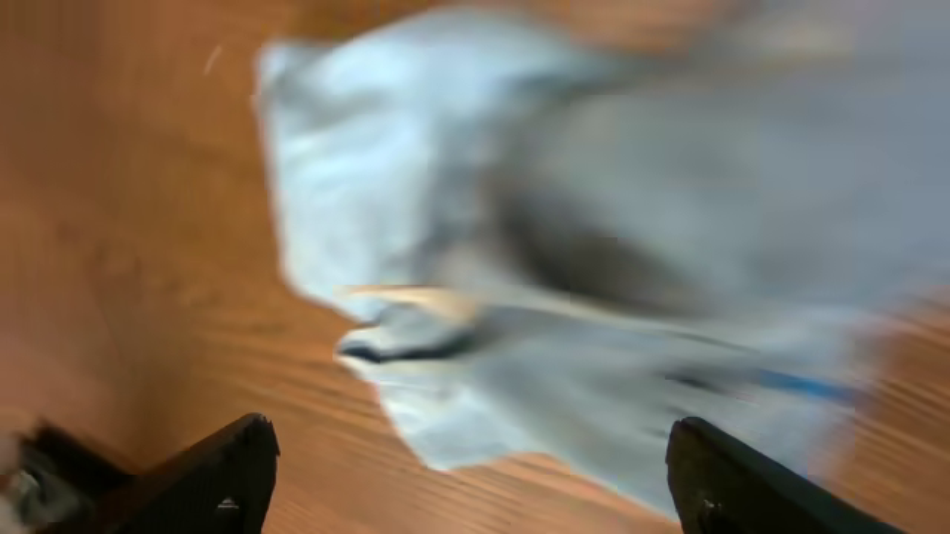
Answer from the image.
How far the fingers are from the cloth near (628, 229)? 12.9 centimetres
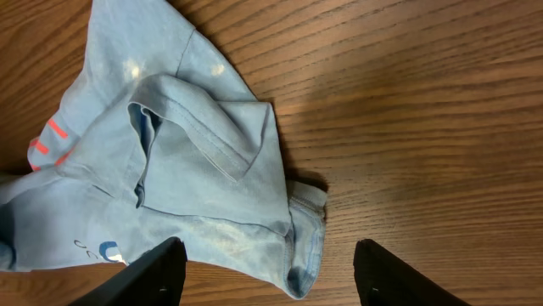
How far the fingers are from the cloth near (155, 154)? 13.9 centimetres
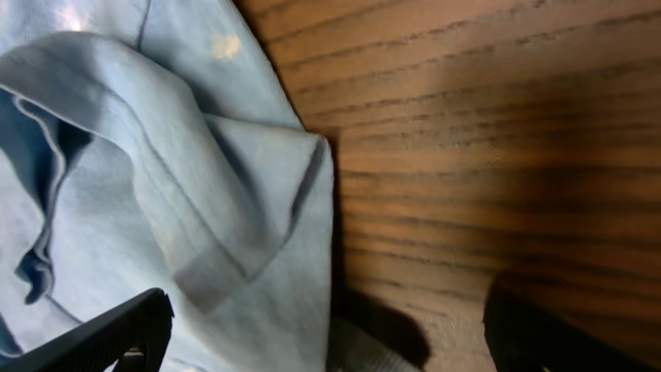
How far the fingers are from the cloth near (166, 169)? 6.2 centimetres
